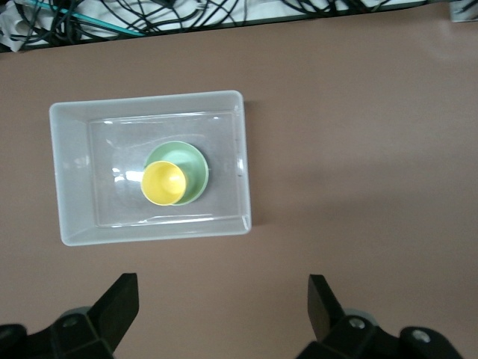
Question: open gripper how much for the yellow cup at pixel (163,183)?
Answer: 7.6 centimetres

